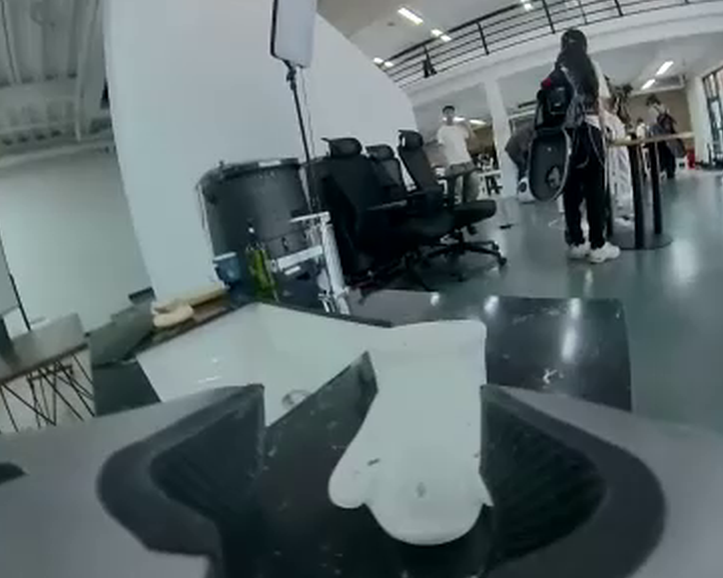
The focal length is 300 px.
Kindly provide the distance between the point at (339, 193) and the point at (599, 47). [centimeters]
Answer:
511.4 cm.
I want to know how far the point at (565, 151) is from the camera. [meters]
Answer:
1.426 m.
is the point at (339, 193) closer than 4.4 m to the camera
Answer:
Yes.
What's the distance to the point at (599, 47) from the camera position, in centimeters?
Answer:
307.6 cm.
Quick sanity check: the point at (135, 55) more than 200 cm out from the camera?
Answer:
No.
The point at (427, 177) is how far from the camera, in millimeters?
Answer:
2300 mm.
